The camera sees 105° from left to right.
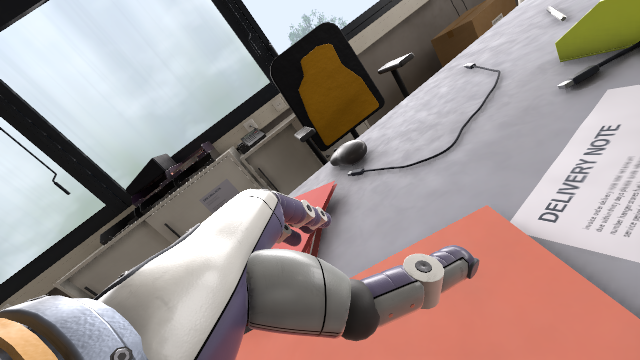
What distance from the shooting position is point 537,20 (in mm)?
546

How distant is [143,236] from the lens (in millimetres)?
1509

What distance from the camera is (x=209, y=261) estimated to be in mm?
79

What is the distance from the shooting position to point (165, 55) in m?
1.737

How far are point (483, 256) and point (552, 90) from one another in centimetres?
28.1

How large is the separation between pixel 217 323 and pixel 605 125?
1.132ft

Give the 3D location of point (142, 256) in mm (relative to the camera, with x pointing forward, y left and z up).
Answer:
(1531, 1102, -475)

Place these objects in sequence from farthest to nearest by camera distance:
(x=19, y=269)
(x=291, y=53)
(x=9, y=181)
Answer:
(x=19, y=269) > (x=9, y=181) > (x=291, y=53)

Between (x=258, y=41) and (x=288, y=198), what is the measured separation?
202.6 cm

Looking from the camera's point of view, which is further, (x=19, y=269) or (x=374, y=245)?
(x=19, y=269)

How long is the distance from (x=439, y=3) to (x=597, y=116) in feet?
8.410

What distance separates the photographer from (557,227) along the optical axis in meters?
0.184

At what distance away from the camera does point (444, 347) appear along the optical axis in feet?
0.506

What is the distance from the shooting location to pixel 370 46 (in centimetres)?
208.6

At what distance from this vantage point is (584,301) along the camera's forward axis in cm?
13.3

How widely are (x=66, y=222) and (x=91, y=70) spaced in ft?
3.576

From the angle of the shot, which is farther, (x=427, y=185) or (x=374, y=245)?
(x=427, y=185)

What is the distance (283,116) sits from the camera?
6.595ft

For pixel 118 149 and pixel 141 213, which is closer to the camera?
pixel 141 213

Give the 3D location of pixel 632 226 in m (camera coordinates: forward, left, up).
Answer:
(0.158, -0.200, -0.030)

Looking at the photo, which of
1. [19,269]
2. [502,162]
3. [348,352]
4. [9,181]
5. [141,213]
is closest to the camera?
[348,352]

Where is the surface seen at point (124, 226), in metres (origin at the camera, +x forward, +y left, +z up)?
(1.709, 1.355, -0.322)

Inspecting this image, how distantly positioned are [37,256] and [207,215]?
54.33 inches
